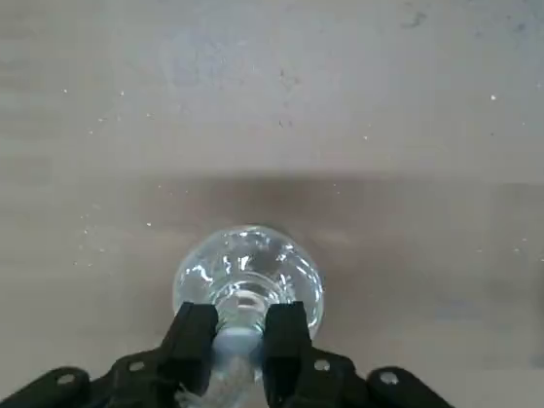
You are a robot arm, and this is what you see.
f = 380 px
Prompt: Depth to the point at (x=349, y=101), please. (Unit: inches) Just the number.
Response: 8.8

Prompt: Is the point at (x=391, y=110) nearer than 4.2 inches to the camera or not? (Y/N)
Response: N.

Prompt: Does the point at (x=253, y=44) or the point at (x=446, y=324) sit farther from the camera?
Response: point at (x=446, y=324)

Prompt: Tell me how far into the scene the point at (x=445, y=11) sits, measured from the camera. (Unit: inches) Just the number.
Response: 8.4

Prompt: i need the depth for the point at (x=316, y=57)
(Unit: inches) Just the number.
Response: 8.6

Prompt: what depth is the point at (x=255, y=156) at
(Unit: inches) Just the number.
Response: 9.0

